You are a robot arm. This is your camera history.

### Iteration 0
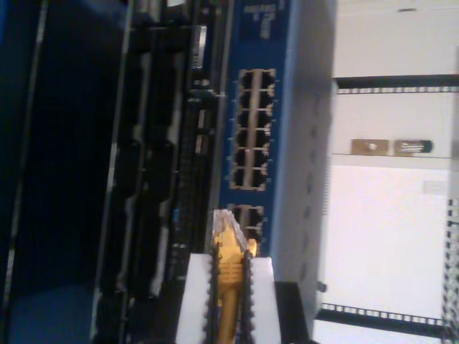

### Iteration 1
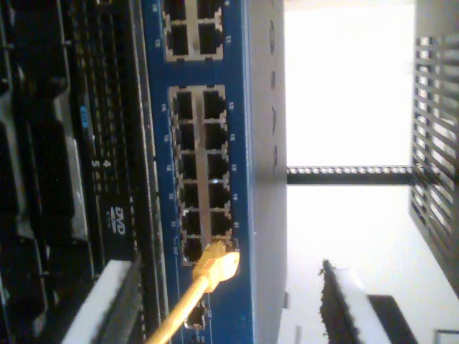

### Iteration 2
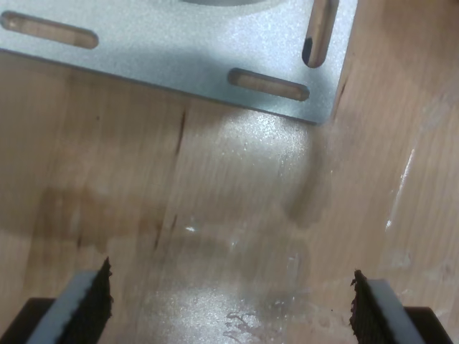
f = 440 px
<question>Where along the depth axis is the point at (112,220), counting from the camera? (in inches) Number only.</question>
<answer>6.4</answer>
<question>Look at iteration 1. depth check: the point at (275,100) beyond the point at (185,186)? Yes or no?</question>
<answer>yes</answer>
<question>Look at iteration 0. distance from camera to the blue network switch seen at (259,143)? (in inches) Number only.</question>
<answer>12.3</answer>
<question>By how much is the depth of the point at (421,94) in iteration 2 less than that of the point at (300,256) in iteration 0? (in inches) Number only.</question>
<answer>8.8</answer>
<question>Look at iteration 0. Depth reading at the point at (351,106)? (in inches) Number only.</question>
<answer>94.7</answer>
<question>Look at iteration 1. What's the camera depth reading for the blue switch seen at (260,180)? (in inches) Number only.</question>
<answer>9.3</answer>
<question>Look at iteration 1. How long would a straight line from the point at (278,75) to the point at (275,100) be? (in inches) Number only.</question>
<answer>0.9</answer>
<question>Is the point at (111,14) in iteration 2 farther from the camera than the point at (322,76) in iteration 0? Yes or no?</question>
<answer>no</answer>
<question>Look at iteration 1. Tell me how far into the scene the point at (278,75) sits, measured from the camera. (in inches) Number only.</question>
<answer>13.1</answer>
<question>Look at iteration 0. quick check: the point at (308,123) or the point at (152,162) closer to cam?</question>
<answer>point at (152,162)</answer>
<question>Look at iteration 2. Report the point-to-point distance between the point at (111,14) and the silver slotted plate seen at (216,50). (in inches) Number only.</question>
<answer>1.5</answer>
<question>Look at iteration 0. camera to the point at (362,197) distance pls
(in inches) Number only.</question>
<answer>95.1</answer>
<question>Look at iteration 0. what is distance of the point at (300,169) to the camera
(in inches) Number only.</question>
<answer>14.8</answer>
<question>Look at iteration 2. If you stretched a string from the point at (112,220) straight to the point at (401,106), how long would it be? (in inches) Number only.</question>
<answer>4.8</answer>
